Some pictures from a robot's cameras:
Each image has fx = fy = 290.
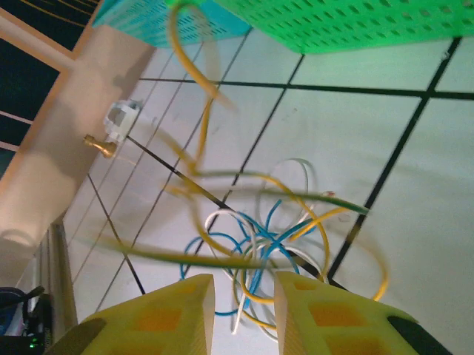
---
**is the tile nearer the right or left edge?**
right

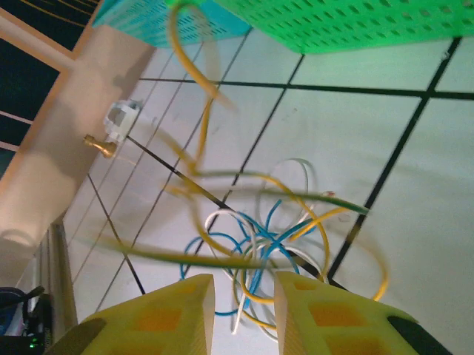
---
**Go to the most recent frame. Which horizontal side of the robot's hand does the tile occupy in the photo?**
right

